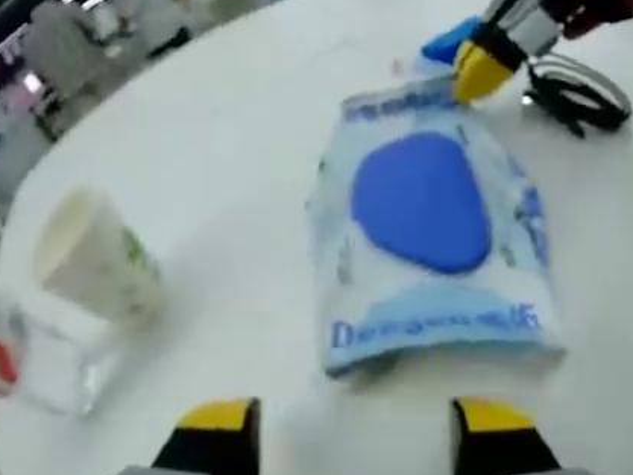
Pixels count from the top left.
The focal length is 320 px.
(1) What's the distance from my viewpoint to the white table at (239,169)?
[A] 18.2 inches
[B] 33.3 inches
[C] 10.0 inches
Solution: [C]
(2) what depth is the spot at pixel (459,125) at
[A] 7.9 inches
[B] 66.3 inches
[C] 16.1 inches
[D] 32.7 inches
Solution: [A]
(3) What distance separates the blue-and-white packet at (431,222) from the camera?
[A] 17.4 inches
[B] 10.3 inches
[C] 6.2 inches
[D] 29.2 inches
Solution: [C]
(4) I'd like the distance from the camera to the spot at pixel (433,363).
[A] 5.0 inches
[B] 10.5 inches
Solution: [A]
(5) How big is the depth gap between the spot at pixel (319,176) and the spot at pixel (131,311)?
[A] 1.9 inches
[B] 0.6 inches
[C] 1.1 inches
Solution: [A]
(6) Please tell me the depth of the spot at pixel (433,53) as seen from the camera.
[A] 5.9 inches
[B] 9.7 inches
Solution: [B]
